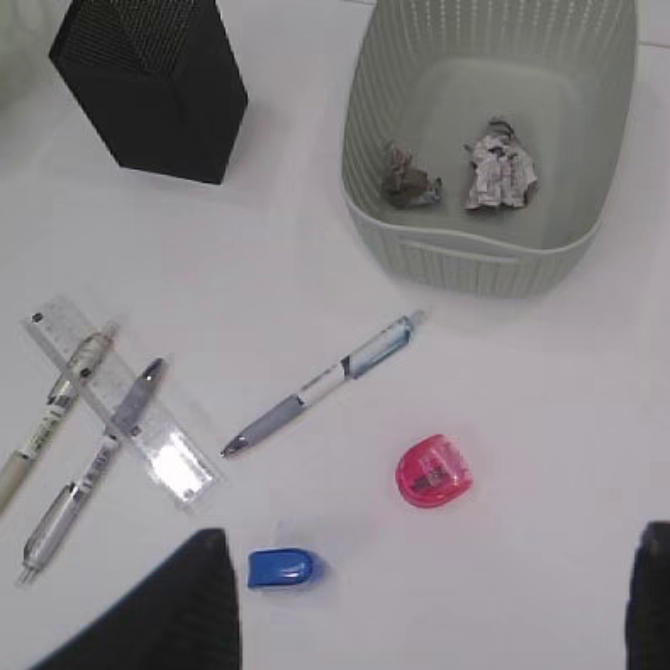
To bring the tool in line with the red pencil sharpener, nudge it right.
